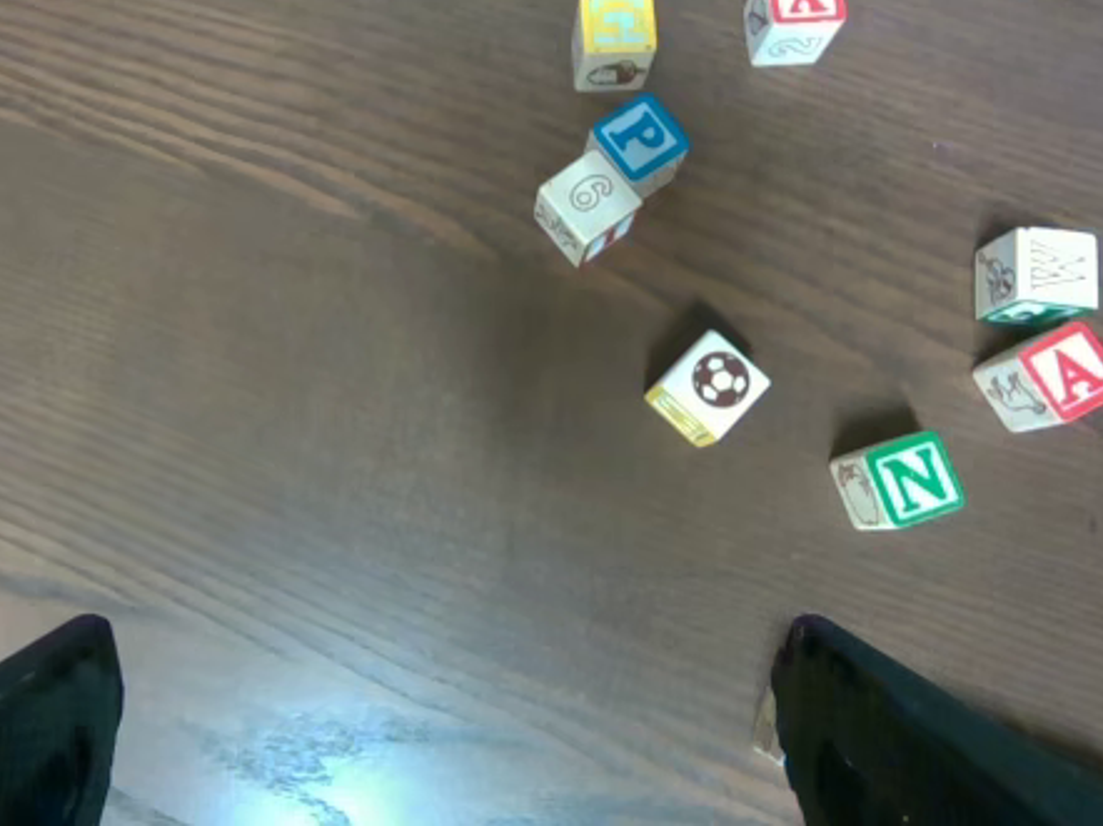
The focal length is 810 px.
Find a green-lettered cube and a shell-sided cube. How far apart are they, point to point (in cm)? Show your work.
Green-lettered cube: pixel (897, 480), depth ≈ 29.1 cm
Shell-sided cube: pixel (615, 28), depth ≈ 33.2 cm
Offset across the image ≈ 20.3 cm
Depth offset = 33.2 − 29.1 = 4.1 cm
Total distance = √(offset across the image² + depth offset²) = √(20.3² + 4.1²) = 20.7 cm
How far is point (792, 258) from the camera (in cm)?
34.0
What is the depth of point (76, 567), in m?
0.326
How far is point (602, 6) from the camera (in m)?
0.333
